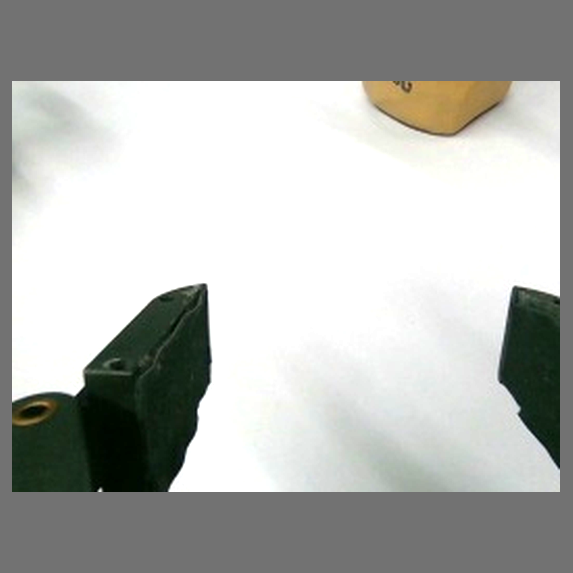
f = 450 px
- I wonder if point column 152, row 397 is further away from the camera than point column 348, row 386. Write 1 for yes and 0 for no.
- 0
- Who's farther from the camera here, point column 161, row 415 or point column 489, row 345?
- Point column 489, row 345
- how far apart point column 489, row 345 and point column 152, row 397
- Approx. 13.8 centimeters
